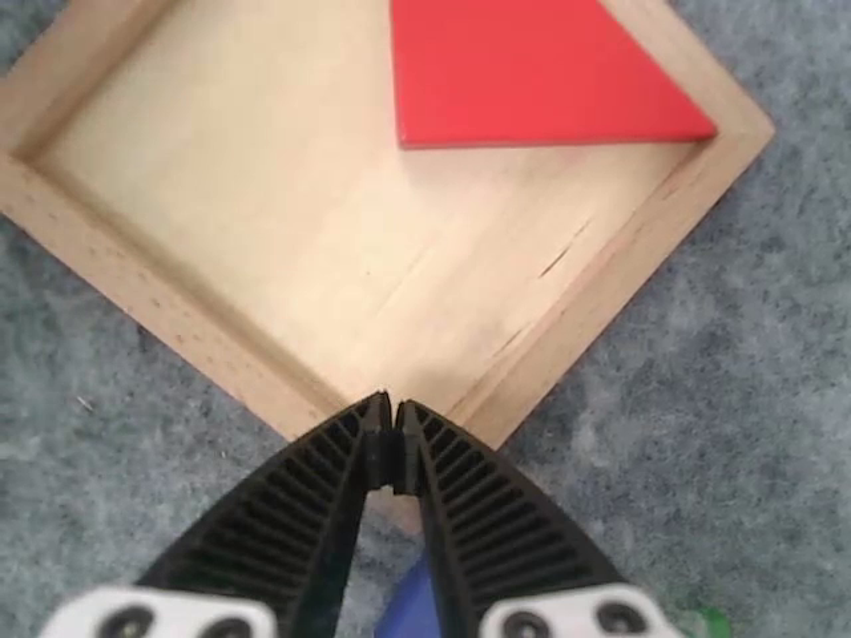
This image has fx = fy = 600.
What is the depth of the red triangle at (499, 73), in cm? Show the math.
True size ≈ 5.7 cm
Edge pixels: (395, 73), (664, 73)
Apparent size = 664 - 395 = 269 px
Distance from the camera = focal length * true size / apparent size = 600 * 5.7 / 269 = 12.7 cm
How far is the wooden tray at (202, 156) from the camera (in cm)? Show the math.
True size ≈ 14.0 cm
Edge pixels: (17, 223), (694, 223)
Apparent size = 694 - 17 = 677 px
Distance from the camera = focal length * true size / apparent size = 600 * 14.0 / 677 = 12.4 cm
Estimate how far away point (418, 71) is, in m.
0.122
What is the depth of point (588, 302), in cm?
13.3
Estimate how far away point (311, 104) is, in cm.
12.8
